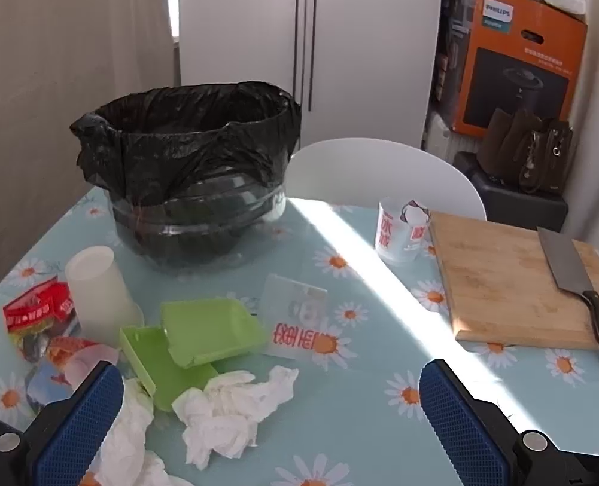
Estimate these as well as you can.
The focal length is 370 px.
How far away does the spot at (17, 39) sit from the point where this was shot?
The spot at (17, 39) sits 50.9 cm from the camera.
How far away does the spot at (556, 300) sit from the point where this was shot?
The spot at (556, 300) sits 41.3 cm from the camera.
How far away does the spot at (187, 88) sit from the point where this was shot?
The spot at (187, 88) sits 49.4 cm from the camera.
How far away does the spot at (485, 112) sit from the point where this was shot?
The spot at (485, 112) sits 105.2 cm from the camera.
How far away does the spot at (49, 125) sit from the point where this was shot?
The spot at (49, 125) sits 68.3 cm from the camera.
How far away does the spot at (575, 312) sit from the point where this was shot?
The spot at (575, 312) sits 39.5 cm from the camera.
